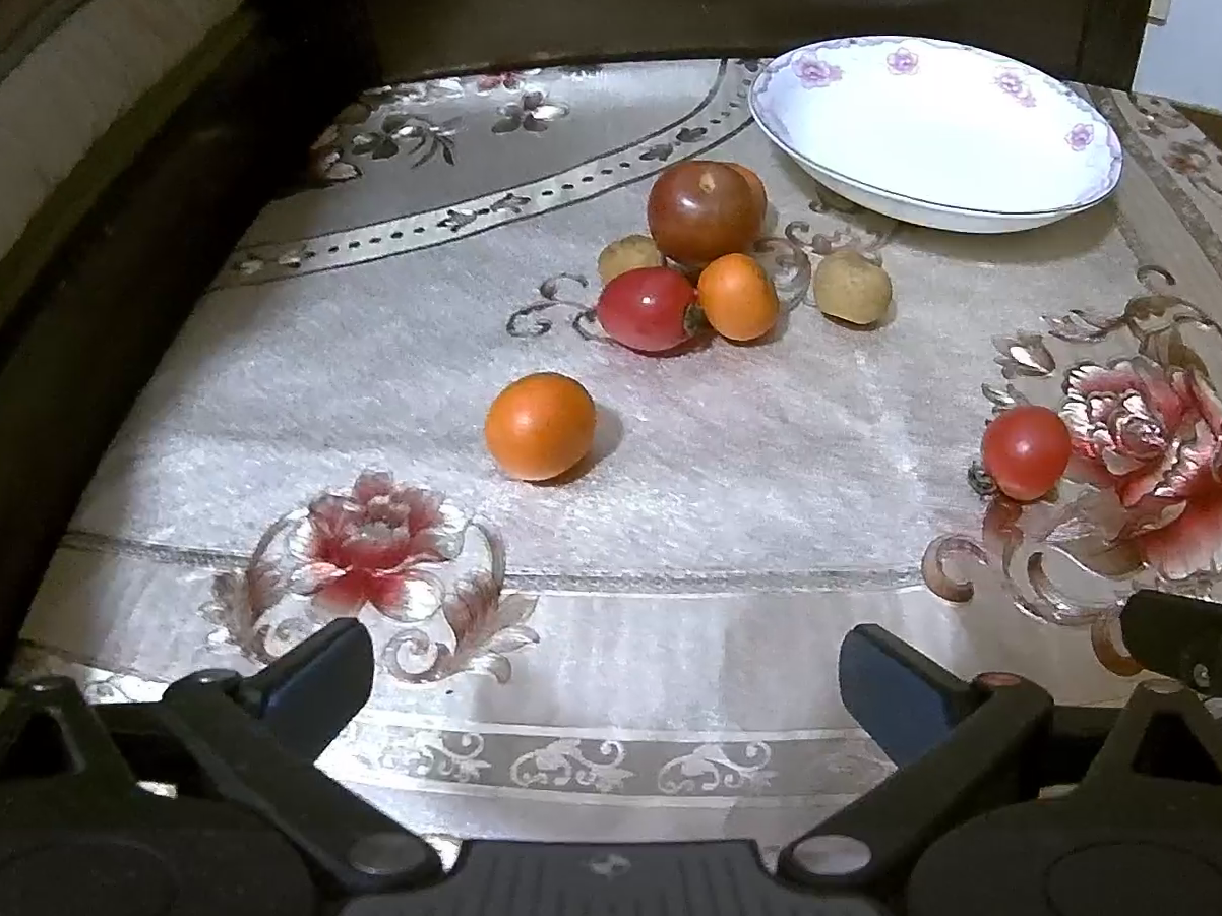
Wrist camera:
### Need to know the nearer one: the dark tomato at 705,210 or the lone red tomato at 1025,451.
Going with the lone red tomato.

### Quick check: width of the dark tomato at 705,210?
43 millimetres or so.

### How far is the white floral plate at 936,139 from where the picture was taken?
Maybe 329 millimetres.

